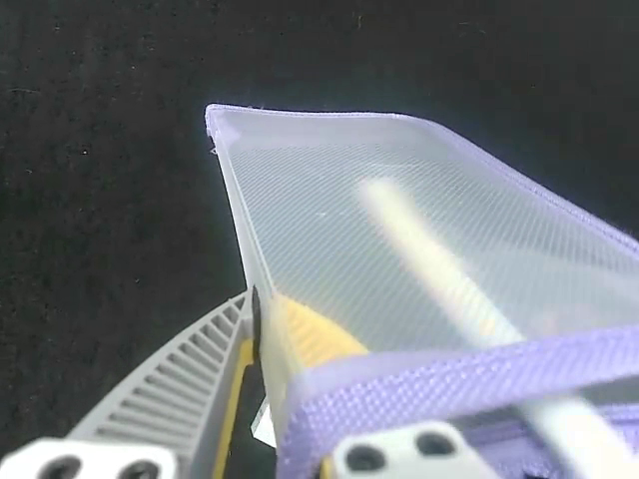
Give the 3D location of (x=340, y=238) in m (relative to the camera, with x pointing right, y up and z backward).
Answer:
(0.015, -0.002, -0.218)

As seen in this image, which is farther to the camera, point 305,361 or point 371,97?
point 371,97

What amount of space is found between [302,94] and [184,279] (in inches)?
5.05

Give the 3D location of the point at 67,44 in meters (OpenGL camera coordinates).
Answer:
(-0.134, 0.105, -0.252)

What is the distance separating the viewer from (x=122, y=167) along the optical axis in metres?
0.251

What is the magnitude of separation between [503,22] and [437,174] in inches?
4.65

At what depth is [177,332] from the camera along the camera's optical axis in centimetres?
24.8

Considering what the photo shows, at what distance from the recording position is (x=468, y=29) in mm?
294

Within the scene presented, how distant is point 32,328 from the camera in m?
0.237

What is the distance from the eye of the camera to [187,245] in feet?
0.832

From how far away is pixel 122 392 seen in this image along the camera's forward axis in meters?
0.091

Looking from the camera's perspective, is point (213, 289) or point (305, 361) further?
point (213, 289)

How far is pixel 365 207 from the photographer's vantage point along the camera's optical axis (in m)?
0.239

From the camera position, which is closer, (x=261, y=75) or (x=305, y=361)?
(x=305, y=361)

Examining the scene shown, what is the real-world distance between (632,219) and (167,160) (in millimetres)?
298

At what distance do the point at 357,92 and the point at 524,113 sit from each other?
11.1 cm

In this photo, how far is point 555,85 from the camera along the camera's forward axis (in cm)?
30.0

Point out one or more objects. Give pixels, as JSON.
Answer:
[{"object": "white stick", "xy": [439, 269]}]
